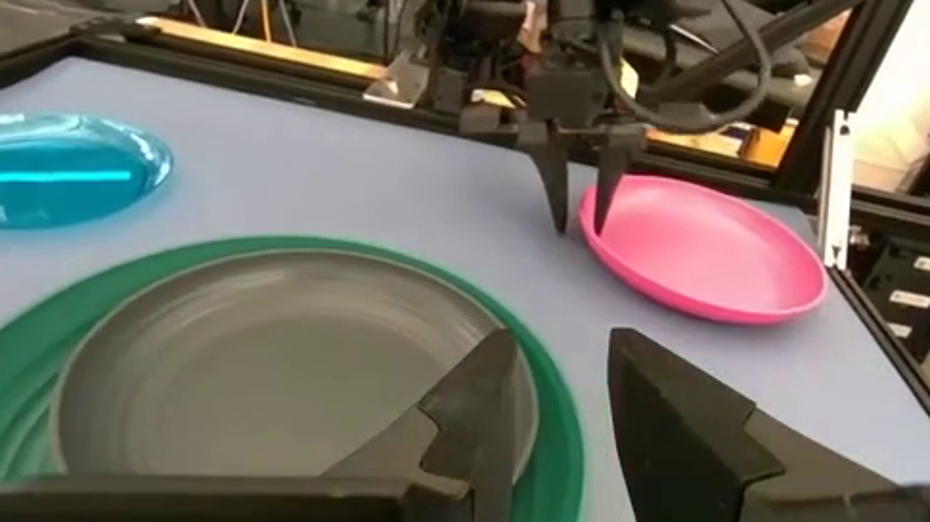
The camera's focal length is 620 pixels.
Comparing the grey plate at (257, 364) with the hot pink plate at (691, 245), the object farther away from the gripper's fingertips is the hot pink plate.
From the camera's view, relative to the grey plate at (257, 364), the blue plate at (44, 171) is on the left.
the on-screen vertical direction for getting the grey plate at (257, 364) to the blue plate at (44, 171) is up
